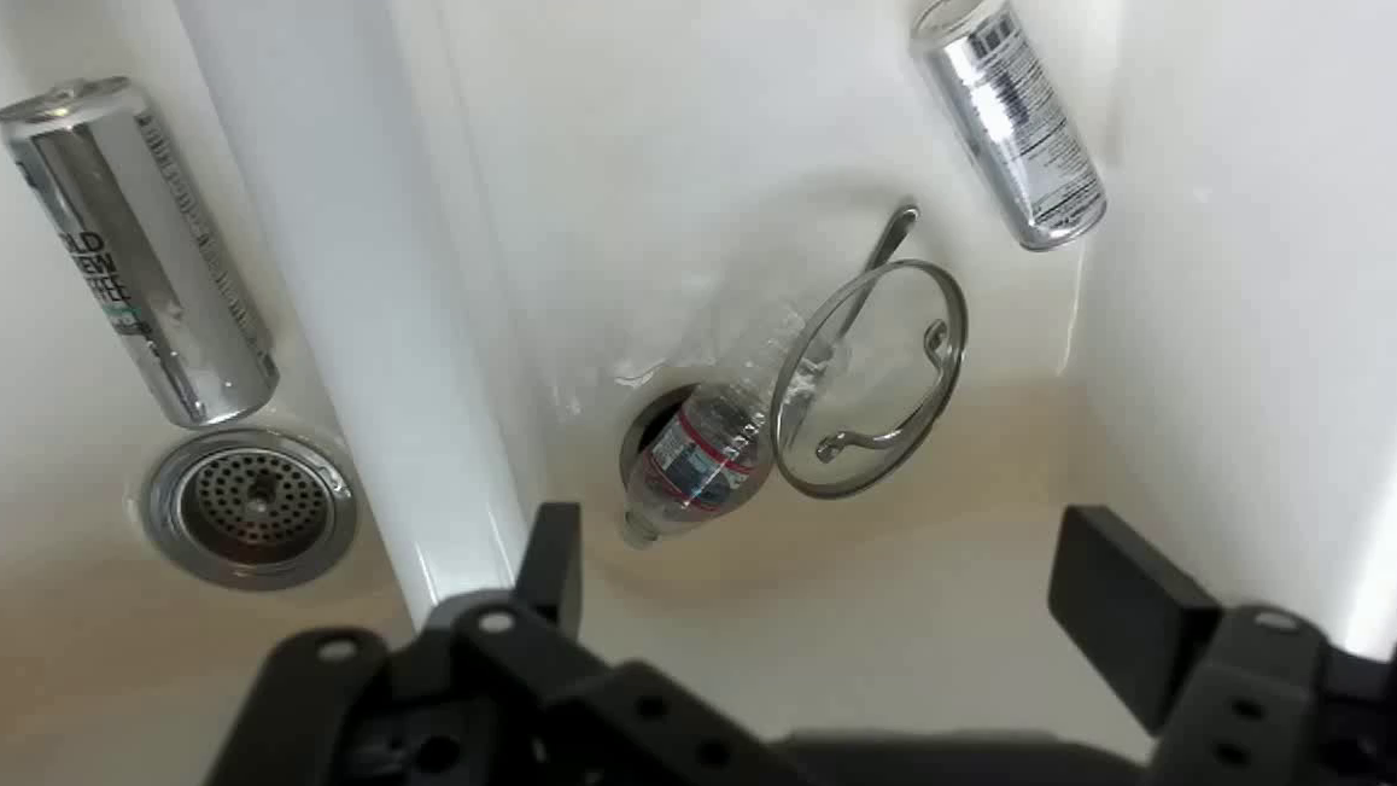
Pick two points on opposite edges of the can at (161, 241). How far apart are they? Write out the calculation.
Physical span ≈ 5.9 cm
Edges: (86, 282), (207, 217)
Span in pixels = √((207 − 86)² + (282 − 217)²) = 137 px
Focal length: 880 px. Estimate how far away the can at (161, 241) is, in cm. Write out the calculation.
Distance = focal length × physical span / span in pixels = 880 × 5.9 / 137 = 37.9 cm
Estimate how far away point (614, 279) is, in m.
0.454
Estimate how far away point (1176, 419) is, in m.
0.464
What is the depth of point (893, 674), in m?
0.479
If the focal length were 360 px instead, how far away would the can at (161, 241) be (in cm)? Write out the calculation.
Distance = focal length × physical span / span in pixels = 360 × 5.9 / 137 = 15.5 cm
